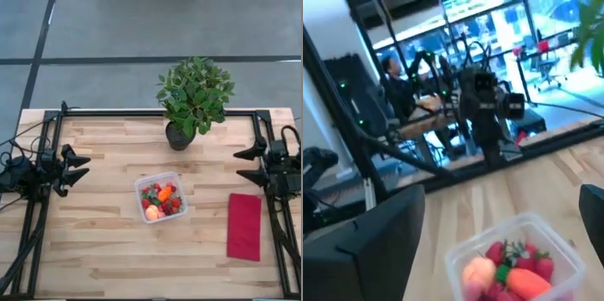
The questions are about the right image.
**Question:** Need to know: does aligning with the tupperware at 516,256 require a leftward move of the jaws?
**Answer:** No

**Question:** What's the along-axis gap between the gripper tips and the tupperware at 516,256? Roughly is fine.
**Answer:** It's 9 inches.

